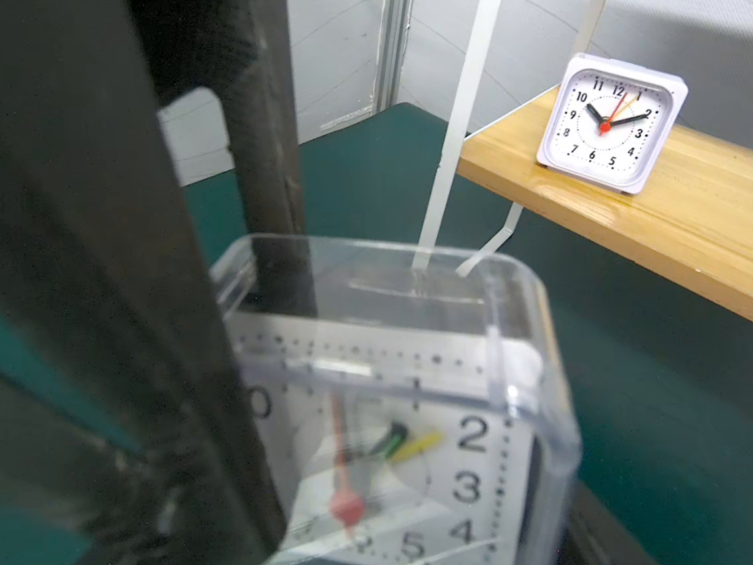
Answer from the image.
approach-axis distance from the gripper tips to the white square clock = 0.183 meters
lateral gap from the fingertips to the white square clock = right: 0.142 meters
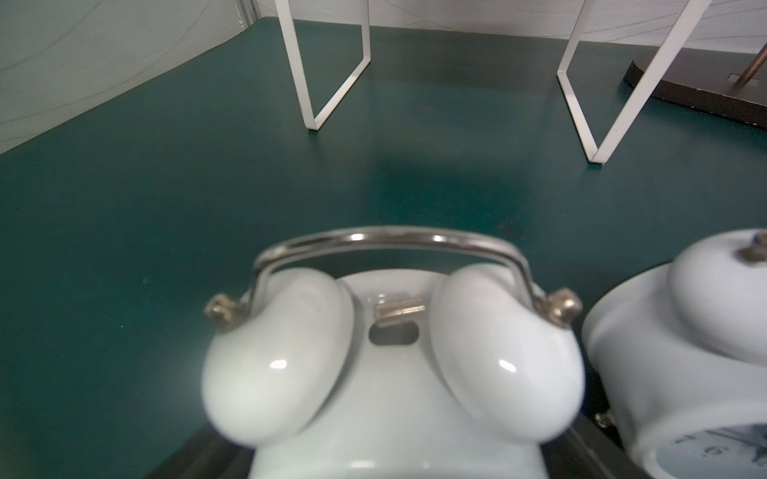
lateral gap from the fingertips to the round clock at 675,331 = right: 0.090 meters
